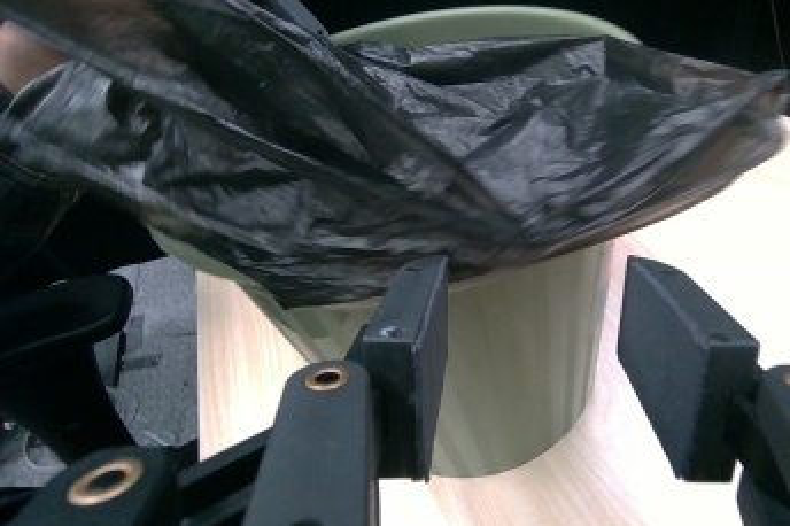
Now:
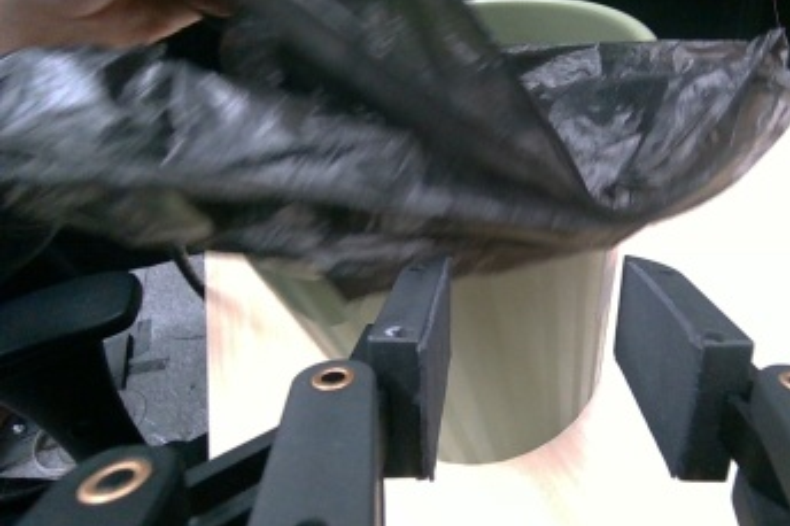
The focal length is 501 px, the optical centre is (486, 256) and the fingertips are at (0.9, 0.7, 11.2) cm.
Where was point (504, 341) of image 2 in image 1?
[497, 342]
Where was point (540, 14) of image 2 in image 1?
[527, 23]
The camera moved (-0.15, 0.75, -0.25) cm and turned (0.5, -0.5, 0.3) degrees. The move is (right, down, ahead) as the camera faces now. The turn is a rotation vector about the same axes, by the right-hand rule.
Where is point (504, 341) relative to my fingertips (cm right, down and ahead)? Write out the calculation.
Same point in image 1: (497, 342)
Lens distortion: small
Corrected for the turn = (497, 342) rotated by (-0.5, 0.5, -0.3) degrees = (502, 346)
Shift in y = 346 - 341 = 5 px, too small to triangulate
Depth ≈ 21.5 cm
Right of the camera = (x - centre x) · depth / focal length = (504 - 486) · 21.5 / 501 = 0.8 cm
Down from the camera = (y - centre y) · depth / focal length = (341 - 256) · 21.5 / 501 = 3.6 cm
From the fingertips = (right, down, depth) - fingertips = (0.8, 3.6, 21.5) - (0.9, 0.7, 11.2) = (-0.1, 2.9, 10.3) cm
Between the fingers? no
